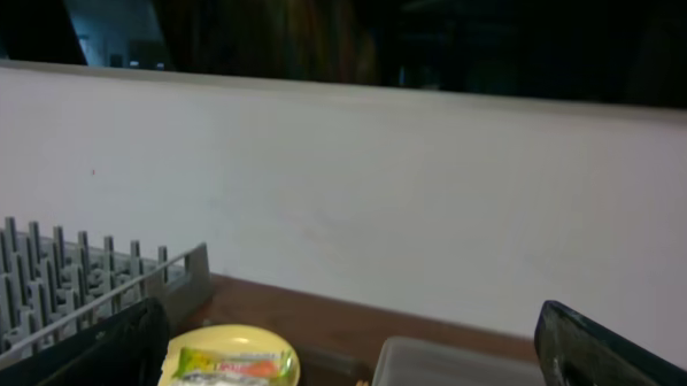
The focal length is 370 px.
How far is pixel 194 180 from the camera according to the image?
70.0 centimetres

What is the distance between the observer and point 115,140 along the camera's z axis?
732 mm

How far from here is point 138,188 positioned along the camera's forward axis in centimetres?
73.6

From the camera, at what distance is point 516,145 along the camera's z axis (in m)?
0.552

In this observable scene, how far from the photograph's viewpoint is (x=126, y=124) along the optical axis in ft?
2.361

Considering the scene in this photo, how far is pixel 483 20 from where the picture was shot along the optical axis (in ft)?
1.797

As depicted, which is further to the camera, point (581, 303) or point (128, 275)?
point (128, 275)

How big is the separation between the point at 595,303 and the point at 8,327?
832 mm

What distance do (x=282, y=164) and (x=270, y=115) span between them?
0.285ft

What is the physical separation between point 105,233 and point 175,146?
26.2 cm

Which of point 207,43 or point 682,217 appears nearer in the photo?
point 682,217

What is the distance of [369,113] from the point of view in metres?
0.601

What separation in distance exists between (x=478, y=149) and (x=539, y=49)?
164 millimetres

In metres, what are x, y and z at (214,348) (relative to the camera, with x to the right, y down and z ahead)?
(-0.174, 0.209, 0.499)

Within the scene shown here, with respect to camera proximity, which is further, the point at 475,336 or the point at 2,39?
the point at 2,39

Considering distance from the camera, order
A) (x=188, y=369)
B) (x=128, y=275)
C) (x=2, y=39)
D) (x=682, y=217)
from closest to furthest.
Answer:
(x=188, y=369)
(x=682, y=217)
(x=128, y=275)
(x=2, y=39)

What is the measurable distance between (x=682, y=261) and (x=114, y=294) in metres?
0.761

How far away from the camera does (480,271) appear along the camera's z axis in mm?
596

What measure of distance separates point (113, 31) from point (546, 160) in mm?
810

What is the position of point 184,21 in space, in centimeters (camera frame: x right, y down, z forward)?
(-28.9, -31.2, 67.8)

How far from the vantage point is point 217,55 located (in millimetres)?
671

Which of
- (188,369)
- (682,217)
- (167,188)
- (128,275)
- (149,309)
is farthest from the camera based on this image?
(167,188)

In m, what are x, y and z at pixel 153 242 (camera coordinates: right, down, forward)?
(-0.381, 0.100, 0.748)
